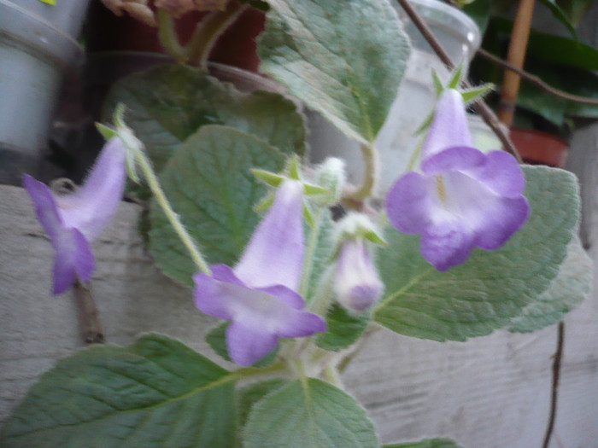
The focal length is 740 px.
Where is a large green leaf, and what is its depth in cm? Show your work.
Pixel: (483, 270)
Edge pixels: (384, 325), (577, 212)
Size in pixels = sqrt((577 - 384)^2 + (325 - 212)^2) = 224 px
Physical size: about 6.7 cm
Distance = focal length * physical size / size in pixels = 740 * 6.7 / 224 = 22.1 cm
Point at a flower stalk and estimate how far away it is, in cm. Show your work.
Pixel: (171, 212)
Edge pixels: (136, 151), (208, 274)
Size in pixels = sqrt((208 - 136)^2 + (274 - 151)^2) = 143 px
Physical size: about 4.0 cm
Distance = focal length * physical size / size in pixels = 740 * 4.0 / 143 = 20.7 cm
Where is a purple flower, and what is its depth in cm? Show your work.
Pixel: (263, 284)
Edge pixels: (239, 364), (294, 180)
Size in pixels = sqrt((294 - 239)^2 + (364 - 180)^2) = 192 px
Physical size: about 4.6 cm
Distance = focal length * physical size / size in pixels = 740 * 4.6 / 192 = 17.7 cm
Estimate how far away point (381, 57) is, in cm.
23.7
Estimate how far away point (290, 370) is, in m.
0.230
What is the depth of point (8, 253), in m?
0.225
